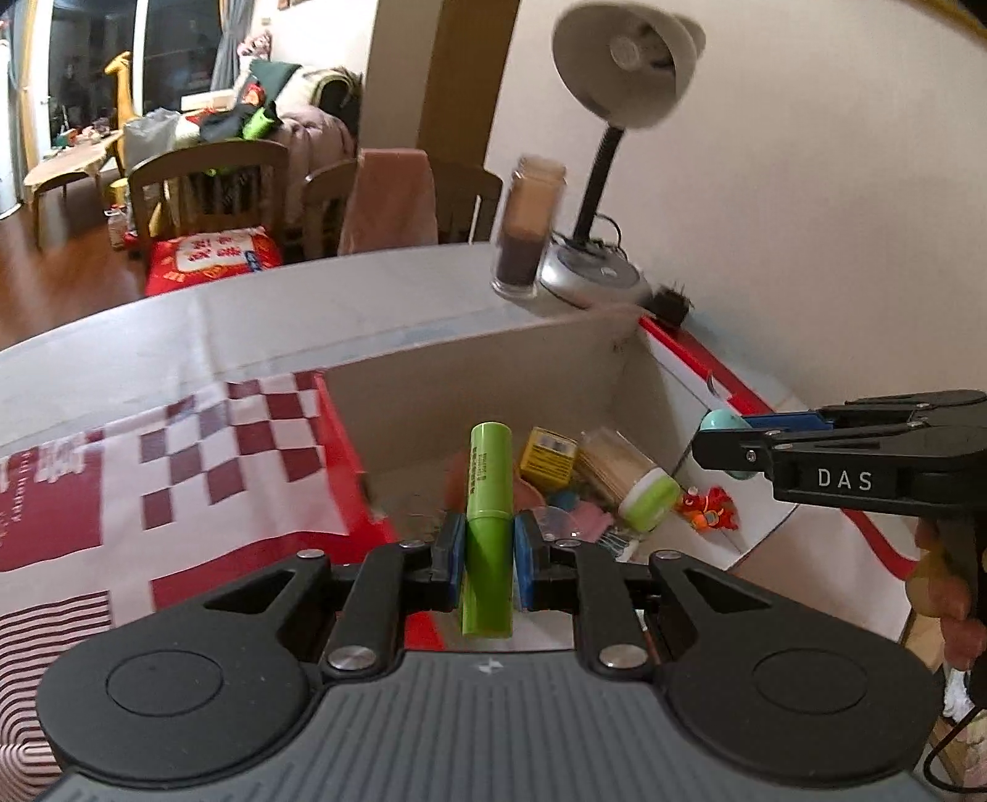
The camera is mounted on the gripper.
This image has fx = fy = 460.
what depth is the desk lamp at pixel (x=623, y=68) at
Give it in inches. 13.6
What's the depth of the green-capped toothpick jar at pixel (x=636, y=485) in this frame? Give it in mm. 298
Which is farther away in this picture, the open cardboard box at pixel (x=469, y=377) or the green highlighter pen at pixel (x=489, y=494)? open cardboard box
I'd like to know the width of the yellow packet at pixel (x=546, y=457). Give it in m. 0.035
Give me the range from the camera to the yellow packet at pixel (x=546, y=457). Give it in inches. 11.4
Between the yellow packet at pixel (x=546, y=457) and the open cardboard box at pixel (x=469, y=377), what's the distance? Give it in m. 0.083
